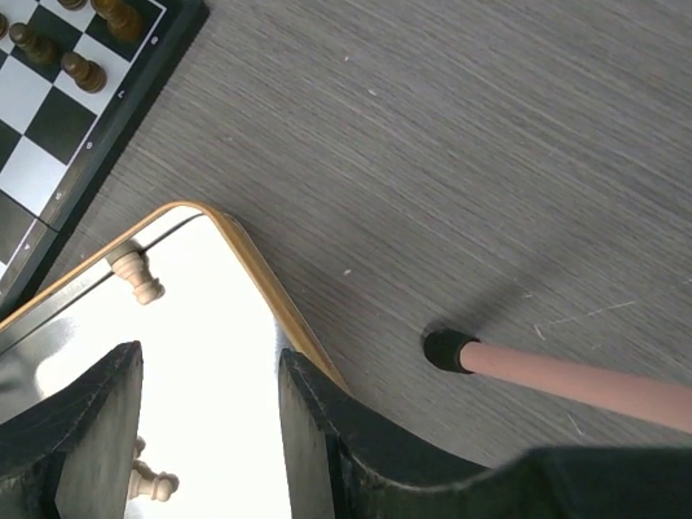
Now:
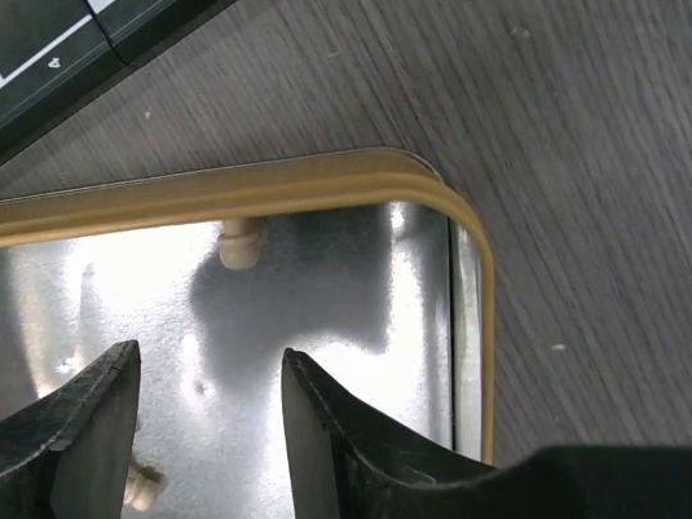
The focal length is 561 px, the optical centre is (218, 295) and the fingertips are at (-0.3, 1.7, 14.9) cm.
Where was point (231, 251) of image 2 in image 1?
[130, 275]
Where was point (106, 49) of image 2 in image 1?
[52, 232]
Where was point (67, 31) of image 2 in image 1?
[28, 230]
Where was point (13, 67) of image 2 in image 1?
[9, 258]
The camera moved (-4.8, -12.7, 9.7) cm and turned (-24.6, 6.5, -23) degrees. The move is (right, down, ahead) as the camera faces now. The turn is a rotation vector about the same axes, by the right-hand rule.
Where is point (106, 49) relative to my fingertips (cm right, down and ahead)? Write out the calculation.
In image 1: (52, 232)
Lens distortion: small
Without the rotation = (52, 232) rotated by (24.6, -6.5, 23) degrees = (44, -140)
Disparity in y = -140 - 49 = -189 px
Pixels from centre = -140 - 295 = -435 px
Depth = (focal length · move down - pixels from centre · move ahead) / disparity = (561 · (-12.7) - (-435) · 9.7) / (-189) = (-7124.7 - (-4219.5)) / (-189) = -2905.2 / (-189) = 15.4 cm
Right of the camera = (x - centre x) · depth / focal length = (106 - 218) · 15.4 / 561 = -3.1 cm
Down from the camera = (y - centre y) · depth / focal length = (49 - 295) · 15.4 / 561 = -6.8 cm
Offset = (right, down, depth) - fingertips = (-3.1, -6.8, 15.4) - (-0.3, 1.7, 14.9) = (-2.8, -8.5, 0.5) cm
If I closed now, would that point be between the fingertips? no
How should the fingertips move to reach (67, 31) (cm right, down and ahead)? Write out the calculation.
In image 1: (28, 230)
Lens distortion: small
Without the rotation = (28, 230) rotated by (24.6, -6.5, 23) degrees = (16, -158)
Disparity in y = -158 - 31 = -189 px
Pixels from centre = -158 - 295 = -453 px
Depth = (focal length · move down - pixels from centre · move ahead) / disparity = (561 · (-12.7) - (-453) · 9.7) / (-189) = (-7124.7 - (-4394.1)) / (-189) = -2730.6 / (-189) = 14.4 cm
Right of the camera = (x - centre x) · depth / focal length = (67 - 218) · 14.4 / 561 = -3.9 cm
Down from the camera = (y - centre y) · depth / focal length = (31 - 295) · 14.4 / 561 = -6.8 cm
Offset = (right, down, depth) - fingertips = (-3.9, -6.8, 14.4) - (-0.3, 1.7, 14.9) = (-3.6, -8.5, -0.5) cm
If I closed now, would that point be between the fingertips? no
